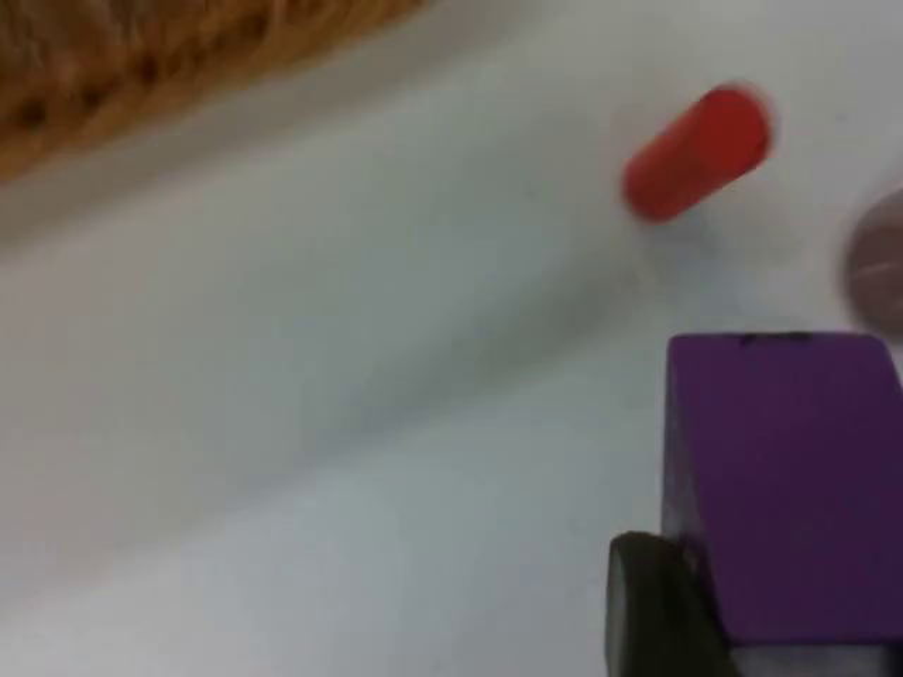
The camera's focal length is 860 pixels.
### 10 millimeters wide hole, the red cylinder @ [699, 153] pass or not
No.

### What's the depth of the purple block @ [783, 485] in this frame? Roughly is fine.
About 11 centimeters.

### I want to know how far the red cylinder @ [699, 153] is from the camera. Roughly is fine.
About 28 centimeters.

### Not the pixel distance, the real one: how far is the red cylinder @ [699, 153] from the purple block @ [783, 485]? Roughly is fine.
About 19 centimeters.

